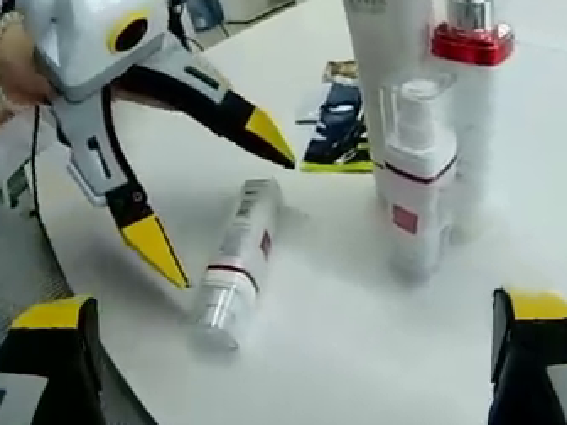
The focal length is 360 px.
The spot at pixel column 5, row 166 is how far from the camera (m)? Roughly 1.225 meters.
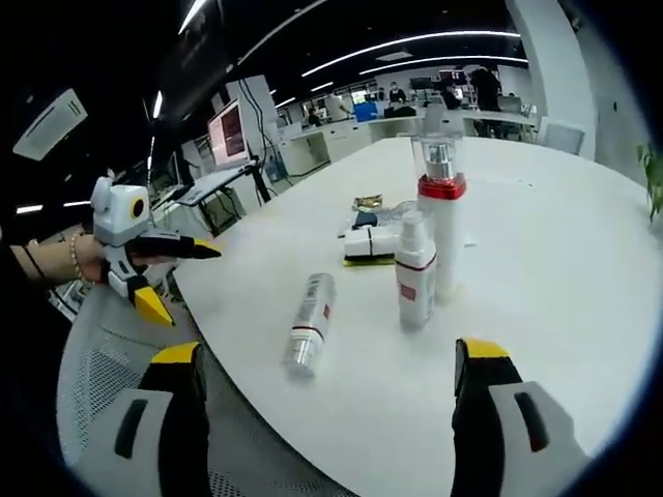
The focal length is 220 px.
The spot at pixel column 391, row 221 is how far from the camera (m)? Roughly 0.365 meters.
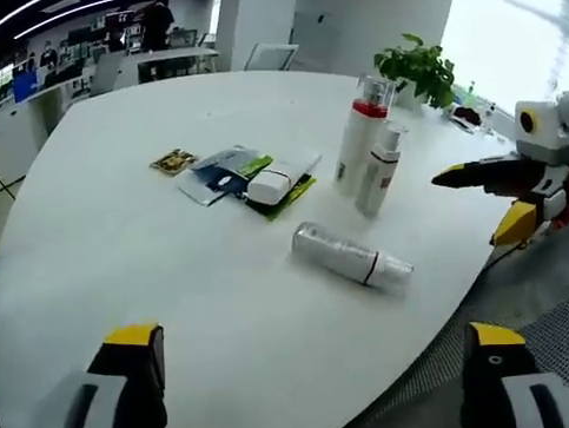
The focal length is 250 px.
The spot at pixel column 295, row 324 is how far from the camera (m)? Roughly 0.198 meters.
